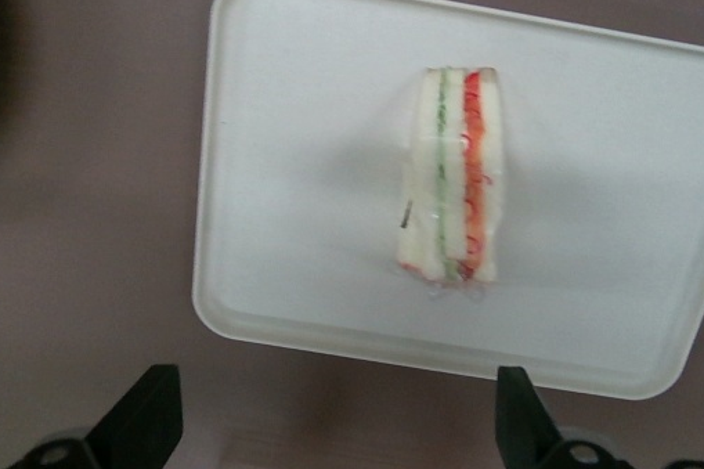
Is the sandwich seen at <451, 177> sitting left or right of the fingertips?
right
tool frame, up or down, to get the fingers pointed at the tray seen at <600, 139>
up
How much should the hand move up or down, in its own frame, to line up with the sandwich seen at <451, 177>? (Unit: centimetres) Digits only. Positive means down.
-3.7
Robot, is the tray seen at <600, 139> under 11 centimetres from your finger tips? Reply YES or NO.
NO
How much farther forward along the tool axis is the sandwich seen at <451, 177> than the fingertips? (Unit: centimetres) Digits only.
18.7
